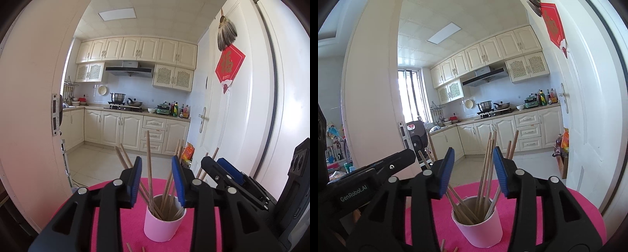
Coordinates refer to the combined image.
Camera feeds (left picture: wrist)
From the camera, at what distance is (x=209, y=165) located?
0.129 metres

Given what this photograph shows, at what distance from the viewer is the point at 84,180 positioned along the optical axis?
1.187 m

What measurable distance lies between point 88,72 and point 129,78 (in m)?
0.941

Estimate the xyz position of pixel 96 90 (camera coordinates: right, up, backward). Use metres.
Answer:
(-1.380, 0.906, -2.395)

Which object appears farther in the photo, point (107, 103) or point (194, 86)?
point (107, 103)

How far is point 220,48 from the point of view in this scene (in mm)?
681

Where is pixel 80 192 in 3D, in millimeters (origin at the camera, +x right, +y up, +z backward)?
(-53, -45, -64)

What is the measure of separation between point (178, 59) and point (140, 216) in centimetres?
228.9

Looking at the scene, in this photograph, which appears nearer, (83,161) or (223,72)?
(223,72)

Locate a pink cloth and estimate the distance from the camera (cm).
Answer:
(132, 226), 22.4 cm

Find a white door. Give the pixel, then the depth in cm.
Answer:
(242,116), 48.9 cm

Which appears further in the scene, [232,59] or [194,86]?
[194,86]

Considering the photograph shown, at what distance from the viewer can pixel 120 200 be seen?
68mm

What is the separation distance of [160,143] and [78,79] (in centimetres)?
230.8

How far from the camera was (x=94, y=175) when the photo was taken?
4.387 ft

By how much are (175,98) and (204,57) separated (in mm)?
1060

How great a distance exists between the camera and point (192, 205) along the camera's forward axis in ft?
0.225

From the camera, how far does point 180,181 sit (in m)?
0.086

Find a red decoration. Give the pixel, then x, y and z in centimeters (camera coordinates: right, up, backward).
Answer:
[229,65], at (48.6, 42.4, -59.6)

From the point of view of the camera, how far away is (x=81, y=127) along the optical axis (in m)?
1.987

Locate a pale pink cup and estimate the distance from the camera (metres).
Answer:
(164, 224), 0.163 metres
